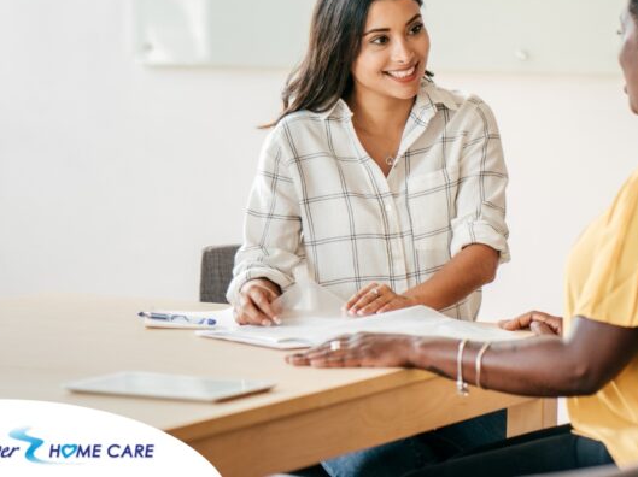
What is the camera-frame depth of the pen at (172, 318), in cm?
288.6
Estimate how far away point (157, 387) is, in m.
2.457
